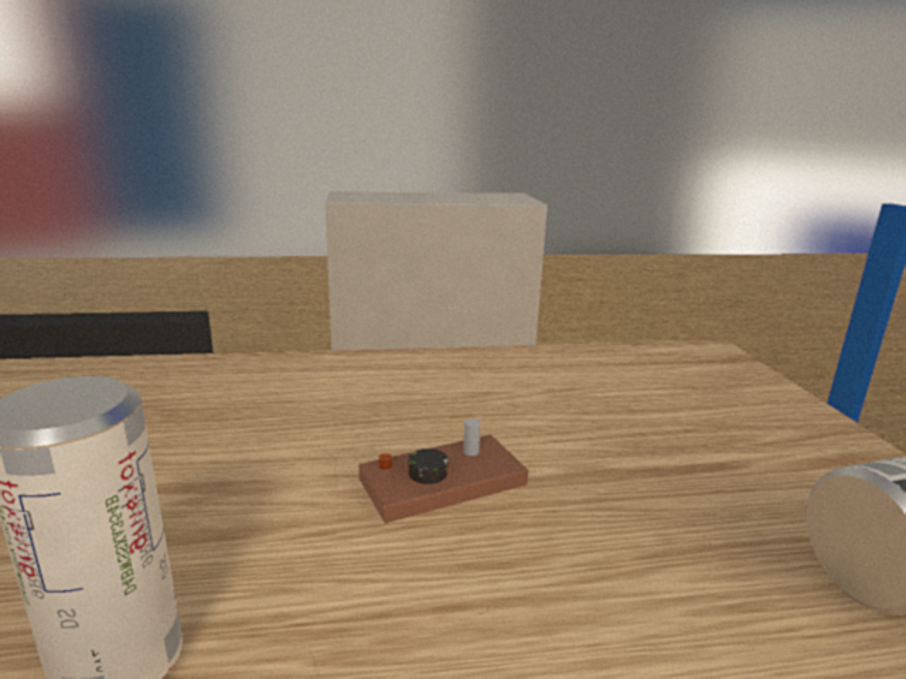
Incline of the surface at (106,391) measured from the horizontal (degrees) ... 0
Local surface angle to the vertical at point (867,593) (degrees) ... 1
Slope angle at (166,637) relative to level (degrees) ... 90
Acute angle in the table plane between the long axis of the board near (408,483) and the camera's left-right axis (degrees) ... 26
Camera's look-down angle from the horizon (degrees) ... 21
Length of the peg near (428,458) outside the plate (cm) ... 1.1
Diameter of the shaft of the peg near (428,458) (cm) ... 2.6
